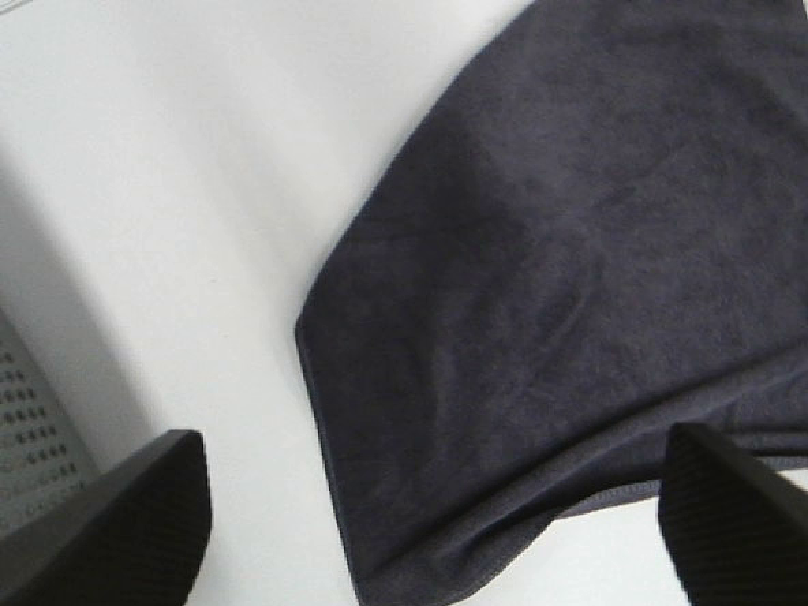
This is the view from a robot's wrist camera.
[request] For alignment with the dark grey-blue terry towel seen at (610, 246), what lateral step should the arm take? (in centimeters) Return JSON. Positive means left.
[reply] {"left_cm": -10.7}
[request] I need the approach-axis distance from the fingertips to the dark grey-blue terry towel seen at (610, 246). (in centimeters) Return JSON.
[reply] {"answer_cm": 27.5}
